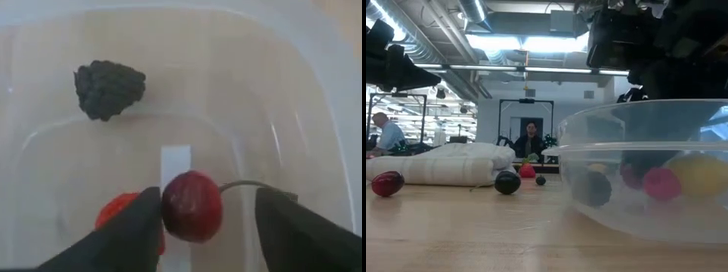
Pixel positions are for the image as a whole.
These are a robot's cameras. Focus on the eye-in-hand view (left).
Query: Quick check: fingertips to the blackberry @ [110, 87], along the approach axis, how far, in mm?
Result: about 27 mm
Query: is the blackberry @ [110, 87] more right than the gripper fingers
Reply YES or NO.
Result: NO
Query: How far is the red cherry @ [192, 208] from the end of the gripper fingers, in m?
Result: about 0.009 m
